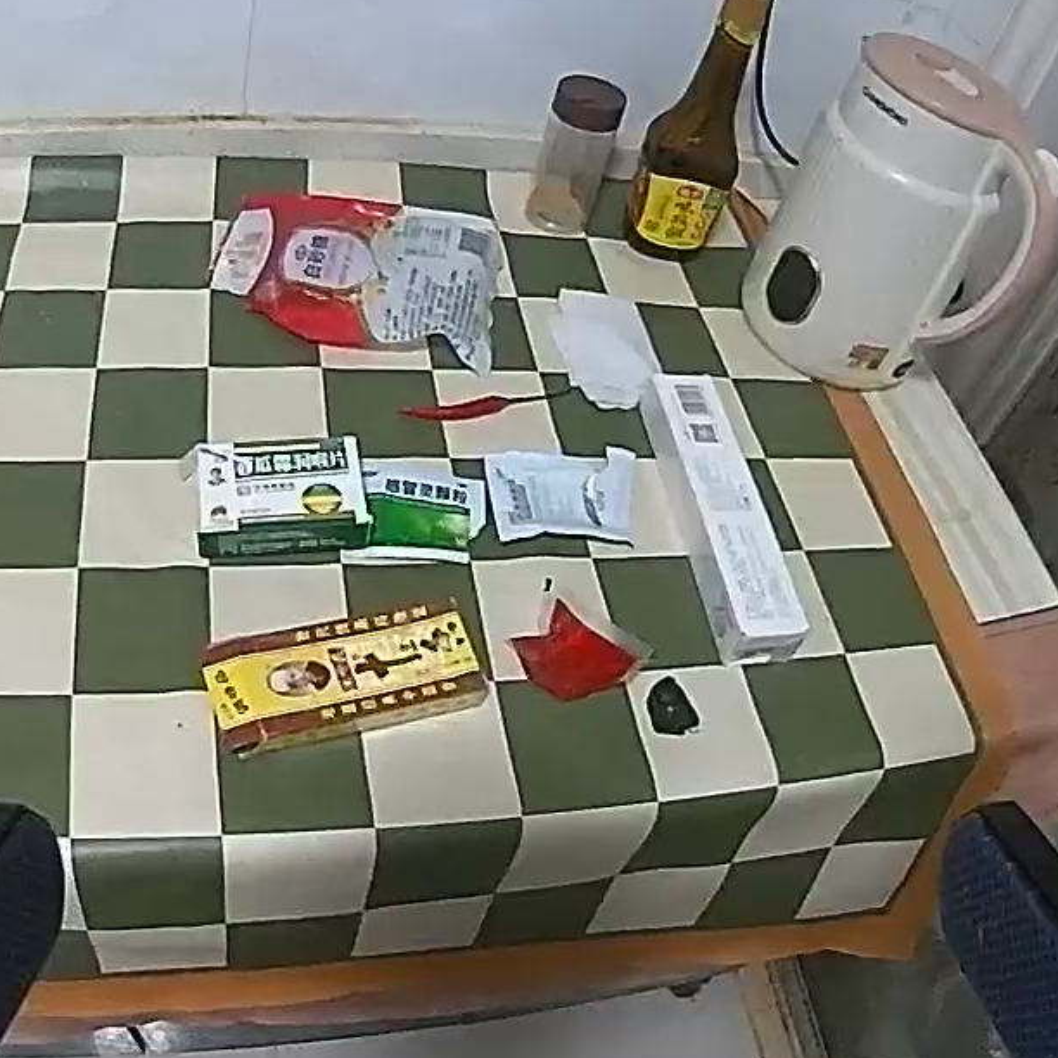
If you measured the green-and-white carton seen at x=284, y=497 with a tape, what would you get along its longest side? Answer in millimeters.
Approximately 100 mm.

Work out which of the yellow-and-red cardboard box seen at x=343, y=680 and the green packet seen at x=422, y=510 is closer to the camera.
The yellow-and-red cardboard box.

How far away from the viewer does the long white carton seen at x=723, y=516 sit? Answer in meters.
Approximately 0.655 m.

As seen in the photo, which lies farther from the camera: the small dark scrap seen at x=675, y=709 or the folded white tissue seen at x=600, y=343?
The folded white tissue.

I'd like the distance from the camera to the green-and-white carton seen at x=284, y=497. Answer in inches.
Approximately 23.8 in.

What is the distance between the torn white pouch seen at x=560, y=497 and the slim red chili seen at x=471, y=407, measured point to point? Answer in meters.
Approximately 0.092 m.

